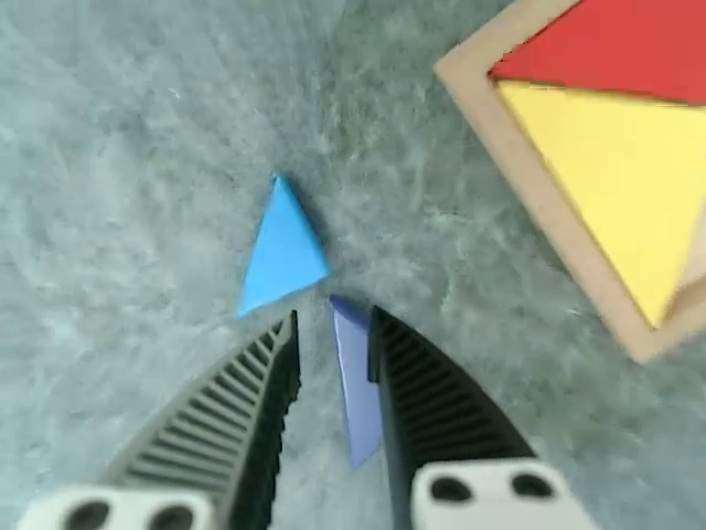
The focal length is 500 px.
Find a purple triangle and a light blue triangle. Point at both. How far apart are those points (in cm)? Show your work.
Purple triangle: at (355, 387), depth ≈ 17.3 cm
Light blue triangle: at (284, 248), depth ≈ 16.1 cm
Offset in the image plane ≈ 5.3 cm
Depth offset = 17.3 - 16.1 = 1.2 cm
Total distance = √(offset in the image plane² + depth offset²) = √(5.3² + 1.2²) = 5.4 cm
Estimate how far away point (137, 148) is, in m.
0.158
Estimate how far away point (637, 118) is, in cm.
14.6
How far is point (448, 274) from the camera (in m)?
0.170
